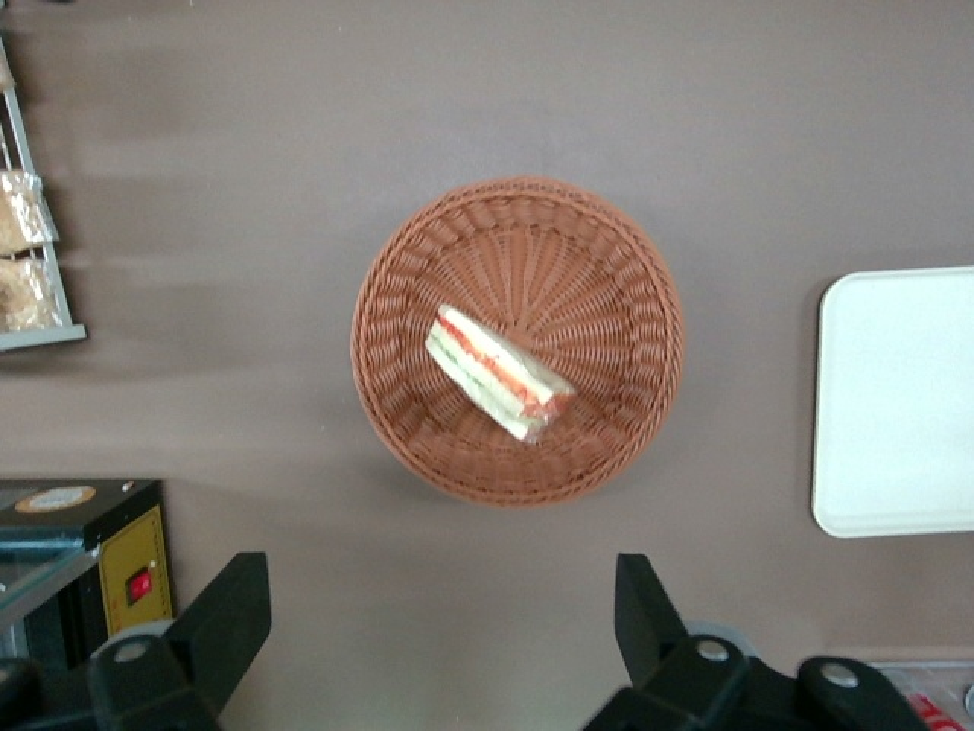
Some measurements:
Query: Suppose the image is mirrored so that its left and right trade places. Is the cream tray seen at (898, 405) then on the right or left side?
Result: left
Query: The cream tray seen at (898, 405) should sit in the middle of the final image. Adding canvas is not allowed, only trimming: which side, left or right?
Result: left
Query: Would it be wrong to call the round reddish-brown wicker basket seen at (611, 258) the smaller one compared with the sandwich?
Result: yes
